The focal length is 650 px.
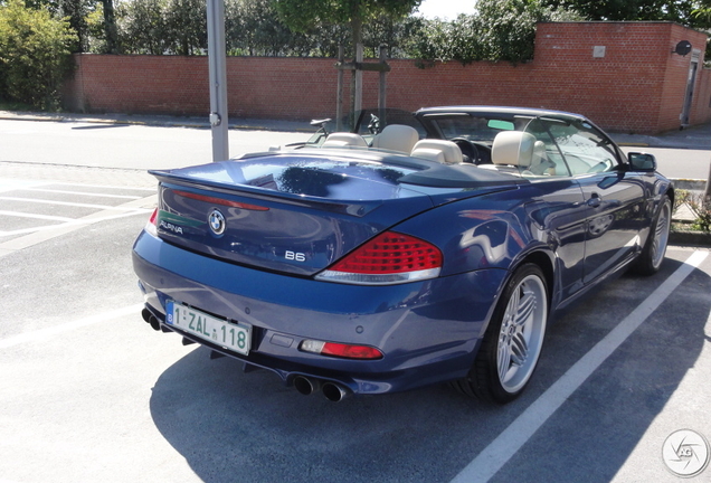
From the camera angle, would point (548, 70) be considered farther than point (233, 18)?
No

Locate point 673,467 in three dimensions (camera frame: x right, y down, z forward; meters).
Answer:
(1.38, 0.98, 2.82)

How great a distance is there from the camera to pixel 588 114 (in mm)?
20906

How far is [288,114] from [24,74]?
37.0 feet

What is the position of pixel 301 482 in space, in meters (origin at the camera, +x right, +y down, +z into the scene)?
(-0.22, 0.97, 2.62)

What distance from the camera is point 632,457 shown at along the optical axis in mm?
2867

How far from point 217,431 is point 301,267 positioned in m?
0.93

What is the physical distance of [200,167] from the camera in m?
3.48

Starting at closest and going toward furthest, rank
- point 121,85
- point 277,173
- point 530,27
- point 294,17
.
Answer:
1. point 277,173
2. point 294,17
3. point 530,27
4. point 121,85

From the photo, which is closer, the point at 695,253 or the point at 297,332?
the point at 297,332

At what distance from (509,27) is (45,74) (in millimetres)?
18374

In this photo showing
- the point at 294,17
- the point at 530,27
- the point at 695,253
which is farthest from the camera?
the point at 530,27

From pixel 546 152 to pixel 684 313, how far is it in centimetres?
177

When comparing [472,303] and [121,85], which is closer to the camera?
[472,303]

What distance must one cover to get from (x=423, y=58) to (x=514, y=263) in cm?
2017

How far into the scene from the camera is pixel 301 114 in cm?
2403

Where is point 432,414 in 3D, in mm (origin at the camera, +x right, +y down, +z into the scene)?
(380, 857, 3225)

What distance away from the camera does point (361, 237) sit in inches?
103

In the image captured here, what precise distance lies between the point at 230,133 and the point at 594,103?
11.5 meters

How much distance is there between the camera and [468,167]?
140 inches

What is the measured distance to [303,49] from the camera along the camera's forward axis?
28141mm

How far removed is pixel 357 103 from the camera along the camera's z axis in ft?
36.1

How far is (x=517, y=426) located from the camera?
311cm
